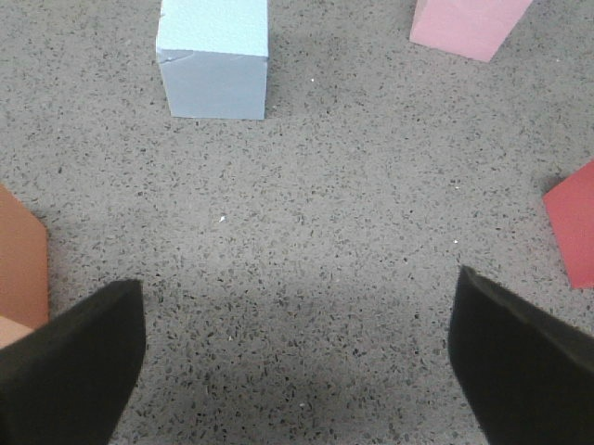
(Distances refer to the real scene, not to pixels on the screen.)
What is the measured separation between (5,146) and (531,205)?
1.070ft

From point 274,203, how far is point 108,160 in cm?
10.3

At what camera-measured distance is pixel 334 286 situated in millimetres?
257

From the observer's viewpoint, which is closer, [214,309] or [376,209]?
[214,309]

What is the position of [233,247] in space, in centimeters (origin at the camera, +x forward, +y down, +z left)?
(26.0, 2.6, 3.7)

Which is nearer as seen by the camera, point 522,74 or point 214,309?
point 214,309

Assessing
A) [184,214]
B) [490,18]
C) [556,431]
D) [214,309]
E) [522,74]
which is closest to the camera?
[556,431]

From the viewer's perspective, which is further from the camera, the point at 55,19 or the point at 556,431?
the point at 55,19

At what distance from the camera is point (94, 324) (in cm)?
8.2

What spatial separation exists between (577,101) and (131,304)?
357mm

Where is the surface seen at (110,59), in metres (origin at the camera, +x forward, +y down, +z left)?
(0.307, -0.095, 0.125)

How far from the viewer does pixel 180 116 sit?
0.960ft

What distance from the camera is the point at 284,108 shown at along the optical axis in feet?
1.007

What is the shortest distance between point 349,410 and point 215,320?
8.2 centimetres

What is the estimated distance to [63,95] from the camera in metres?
0.291

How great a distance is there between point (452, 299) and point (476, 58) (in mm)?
189

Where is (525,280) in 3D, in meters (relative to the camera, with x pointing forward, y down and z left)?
(0.273, 0.047, -0.136)

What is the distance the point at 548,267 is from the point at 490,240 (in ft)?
0.123

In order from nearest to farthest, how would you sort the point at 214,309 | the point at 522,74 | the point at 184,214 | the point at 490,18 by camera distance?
1. the point at 214,309
2. the point at 184,214
3. the point at 490,18
4. the point at 522,74

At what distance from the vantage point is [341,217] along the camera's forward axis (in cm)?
27.7

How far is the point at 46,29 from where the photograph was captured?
1.021ft

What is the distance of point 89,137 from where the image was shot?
0.280m

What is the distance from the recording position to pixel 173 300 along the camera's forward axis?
0.243 meters
